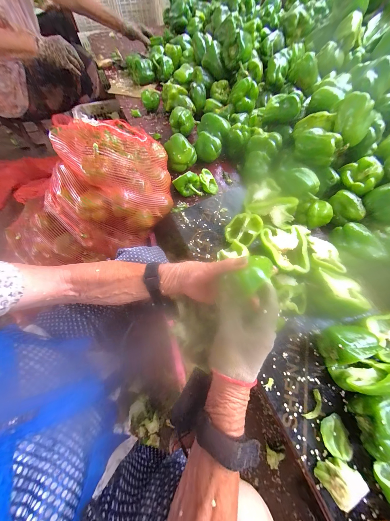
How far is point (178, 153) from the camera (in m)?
0.51
